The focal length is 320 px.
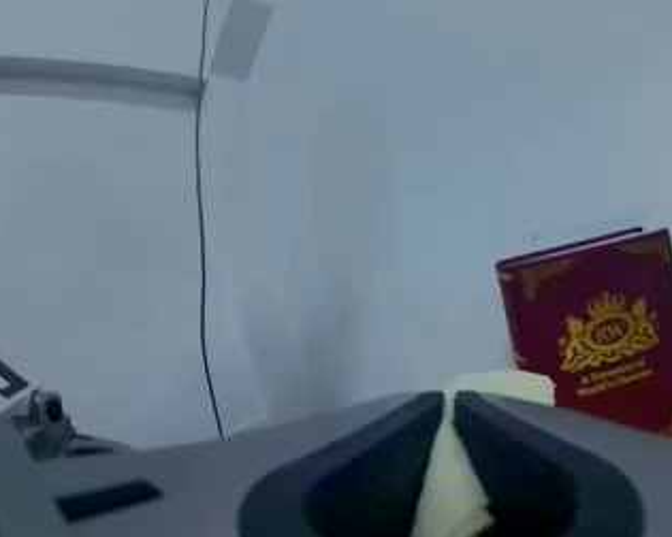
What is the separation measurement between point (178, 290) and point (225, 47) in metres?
0.553

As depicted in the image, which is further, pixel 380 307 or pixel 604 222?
pixel 380 307

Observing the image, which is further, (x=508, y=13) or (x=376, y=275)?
(x=376, y=275)

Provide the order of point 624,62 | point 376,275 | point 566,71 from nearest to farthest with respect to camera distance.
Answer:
point 624,62
point 566,71
point 376,275

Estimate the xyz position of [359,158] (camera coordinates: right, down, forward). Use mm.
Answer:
(33, -179, 514)

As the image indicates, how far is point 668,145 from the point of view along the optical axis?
18.5cm

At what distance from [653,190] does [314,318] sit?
2.008ft

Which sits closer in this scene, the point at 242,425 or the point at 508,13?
the point at 508,13

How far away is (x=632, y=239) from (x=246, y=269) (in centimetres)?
75.0

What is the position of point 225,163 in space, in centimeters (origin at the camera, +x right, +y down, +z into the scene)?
(-27.8, -24.8, 78.7)

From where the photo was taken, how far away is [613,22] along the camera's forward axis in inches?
7.65

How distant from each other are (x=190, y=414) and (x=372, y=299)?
18.42 inches

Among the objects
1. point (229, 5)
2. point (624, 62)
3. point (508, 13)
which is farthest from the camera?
point (229, 5)

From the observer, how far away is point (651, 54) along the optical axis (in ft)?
0.570

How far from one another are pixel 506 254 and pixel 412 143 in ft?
0.683

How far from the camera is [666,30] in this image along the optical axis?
0.154 m

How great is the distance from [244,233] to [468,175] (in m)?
0.573

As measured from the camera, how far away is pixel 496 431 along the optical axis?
0.261 ft

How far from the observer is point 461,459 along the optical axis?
0.318 ft

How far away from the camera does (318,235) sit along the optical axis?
0.623 m

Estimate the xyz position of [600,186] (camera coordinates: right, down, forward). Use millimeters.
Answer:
(268, -83, 249)

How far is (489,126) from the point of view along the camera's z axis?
0.335m

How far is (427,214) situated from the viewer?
16.93 inches
